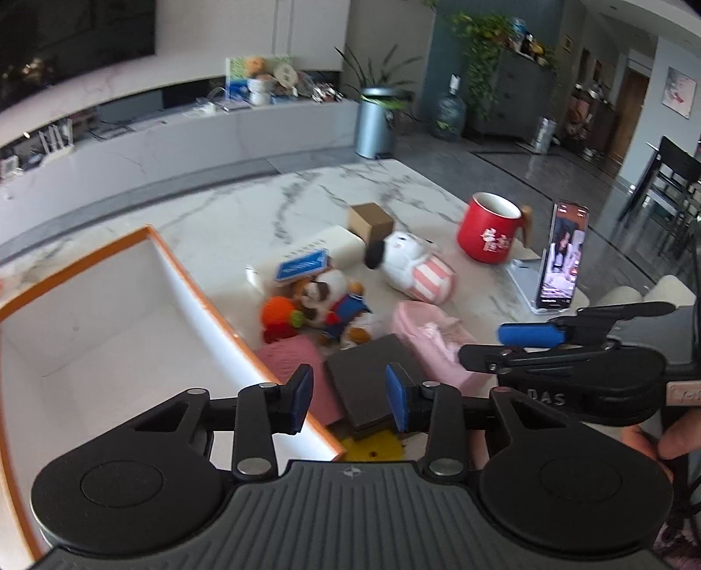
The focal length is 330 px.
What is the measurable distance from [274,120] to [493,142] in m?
2.195

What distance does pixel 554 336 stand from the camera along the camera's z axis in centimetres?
18.8

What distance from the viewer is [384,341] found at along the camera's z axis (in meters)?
0.292

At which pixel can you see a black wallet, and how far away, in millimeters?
(373, 373), 268 millimeters

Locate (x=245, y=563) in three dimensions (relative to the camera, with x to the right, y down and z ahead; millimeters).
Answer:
(-16, 41, 35)

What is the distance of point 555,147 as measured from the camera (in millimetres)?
3358

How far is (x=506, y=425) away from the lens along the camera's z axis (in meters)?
0.071

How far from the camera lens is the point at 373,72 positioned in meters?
1.823

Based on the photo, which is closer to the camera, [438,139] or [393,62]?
[393,62]

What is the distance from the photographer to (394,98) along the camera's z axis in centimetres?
166.4

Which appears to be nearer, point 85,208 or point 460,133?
point 85,208

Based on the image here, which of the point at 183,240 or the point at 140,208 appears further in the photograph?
the point at 140,208

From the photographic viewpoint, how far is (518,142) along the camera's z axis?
115.79 inches

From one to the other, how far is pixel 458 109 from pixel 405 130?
49.0 cm

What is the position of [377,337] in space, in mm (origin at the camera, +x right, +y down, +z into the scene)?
(27, 44, 323)

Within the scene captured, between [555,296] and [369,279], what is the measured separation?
273 millimetres

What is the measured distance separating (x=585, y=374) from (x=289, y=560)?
0.447 feet

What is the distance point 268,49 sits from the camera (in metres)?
1.487
